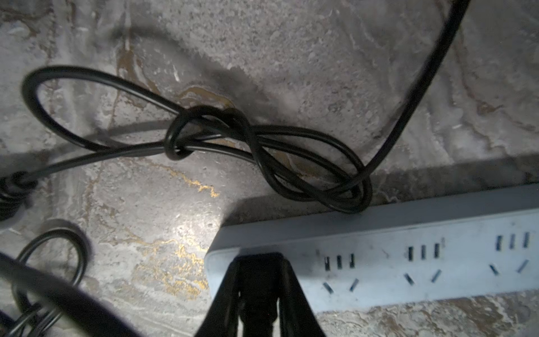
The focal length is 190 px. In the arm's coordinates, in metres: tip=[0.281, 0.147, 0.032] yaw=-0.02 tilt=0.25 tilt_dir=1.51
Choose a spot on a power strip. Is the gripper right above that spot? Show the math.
Power strip: at (448, 247)
Spot straight below the gripper: (262, 272)
Gap right in the picture ≈ 0.086 m
Gap up in the picture ≈ 0.017 m
Picture right, in the arm's axes = (cos(yaw), sin(yaw)) = (cos(-0.02), sin(-0.02)) = (1.000, -0.020)
Picture up, in the arm's axes = (-sin(yaw), cos(yaw)) = (0.020, 1.000)
Move = gap right * picture right + gap up * picture up = 0.086 * (1.000, -0.020) + 0.017 * (0.020, 1.000) = (0.086, 0.015) m
Target = tip + move = (0.281, 0.147) + (0.086, 0.015) = (0.367, 0.162) m
Length of the move = sqrt(0.086^2 + 0.015^2) = 0.087 m
Lined up (within 0.02 m)? 0.087 >= 0.02, so no
